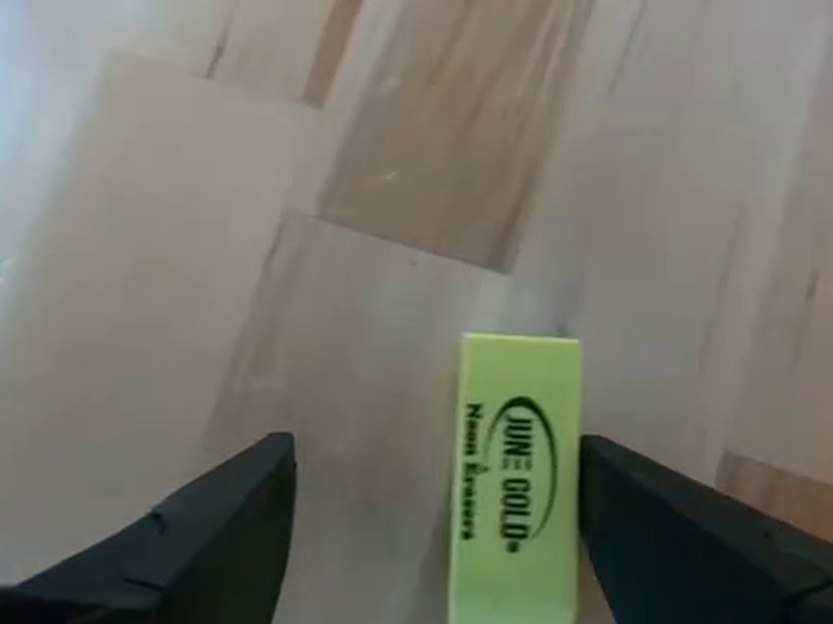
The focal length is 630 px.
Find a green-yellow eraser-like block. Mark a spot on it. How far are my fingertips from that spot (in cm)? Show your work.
Where the fingertips would meet: pixel (449, 467), depth: about 11.0 cm
Green-yellow eraser-like block: pixel (517, 416), depth: about 10.4 cm
Ahead = object depth - fingertip depth = 10.4 - 11.0 = -0.6 cm
Right of the fingertips: about 1.1 cm
Down from the fingertips: about -0.9 cm
Total distance = sqrt(ahead^2 + right^2 + down^2) = sqrt((-0.6)^2 + 1.1^2 + (-0.9)^2) = 1.5 cm
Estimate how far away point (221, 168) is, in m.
0.120
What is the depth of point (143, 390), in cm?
11.5
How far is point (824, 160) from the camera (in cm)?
11.1
